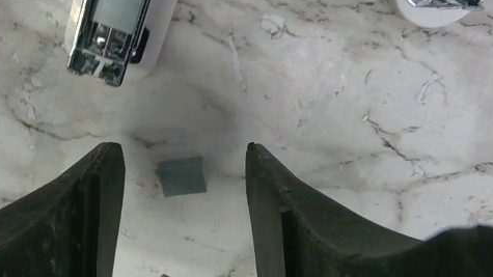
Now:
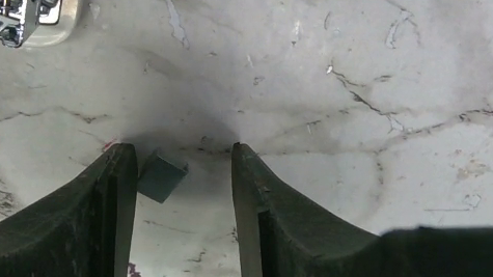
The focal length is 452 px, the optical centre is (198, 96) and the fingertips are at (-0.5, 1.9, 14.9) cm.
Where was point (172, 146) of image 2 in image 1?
[217, 172]
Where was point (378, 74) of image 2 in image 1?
[407, 125]
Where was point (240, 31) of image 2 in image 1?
[291, 79]
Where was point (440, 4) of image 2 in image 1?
[467, 70]
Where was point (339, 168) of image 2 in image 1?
[364, 204]
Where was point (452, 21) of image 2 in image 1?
[475, 85]
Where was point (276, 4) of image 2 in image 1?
[326, 59]
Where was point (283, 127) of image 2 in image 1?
[319, 164]
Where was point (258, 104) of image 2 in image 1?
[300, 142]
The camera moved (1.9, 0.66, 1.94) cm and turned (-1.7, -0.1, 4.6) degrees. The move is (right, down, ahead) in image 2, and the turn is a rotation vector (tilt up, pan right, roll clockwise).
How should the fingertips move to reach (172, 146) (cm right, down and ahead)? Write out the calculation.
In image 1: (217, 172)
Lens distortion: small
Corrected for the turn = (217, 172) rotated by (1.7, 0.1, -4.6) degrees = (223, 157)
Disparity in x = 223 - 172 = 51 px
Pixels from centre = 223 - 198 = 25 px
Depth = (focal length · move right - pixels from centre · move ahead) / disparity = (452 · 1.9 - 25 · 1.94) / 51 = (858.8 - 48.5) / 51 = 810.3 / 51 = 15.9 cm
Right of the camera = (x - centre x) · depth / focal length = (172 - 198) · 15.9 / 452 = -0.9 cm
Down from the camera = (y - centre y) · depth / focal length = (146 - 96) · 15.9 / 452 = 1.8 cm
Offset = (right, down, depth) - fingertips = (-0.9, 1.8, 15.9) - (-0.5, 1.9, 14.9) = (-0.4, -0.1, 1.0) cm
Is that point where the fingertips would close? maybe
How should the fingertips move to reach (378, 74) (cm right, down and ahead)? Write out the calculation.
In image 1: (407, 125)
Lens distortion: small
Corrected for the turn = (407, 125) rotated by (1.7, 0.1, -4.6) degrees = (409, 95)
Disparity in x = 409 - 378 = 31 px
Pixels from centre = 409 - 198 = 211 px
Depth = (focal length · move right - pixels from centre · move ahead) / disparity = (452 · 1.9 - 211 · 1.94) / 31 = (858.8 - 409.34) / 31 = 449.46 / 31 = 14.5 cm
Right of the camera = (x - centre x) · depth / focal length = (378 - 198) · 14.5 / 452 = 5.8 cm
Down from the camera = (y - centre y) · depth / focal length = (74 - 96) · 14.5 / 452 = -0.7 cm
Offset = (right, down, depth) - fingertips = (5.8, -0.7, 14.5) - (-0.5, 1.9, 14.9) = (6.3, -2.6, -0.4) cm
Is that point where the fingertips would close? no
